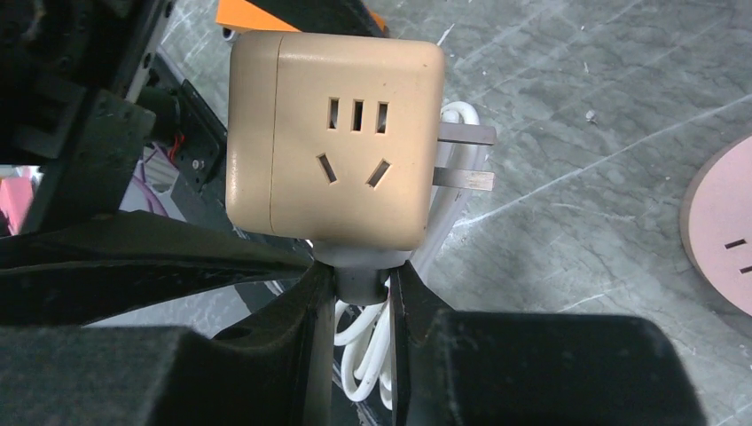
Before I do anything, I need to know how wide the tan socket at [332, 126] is. Give it in m. Roughly is fine.

0.06

Estimate depth: the tan socket at [332, 126]. Give it in m. Roughly is fine.

0.10

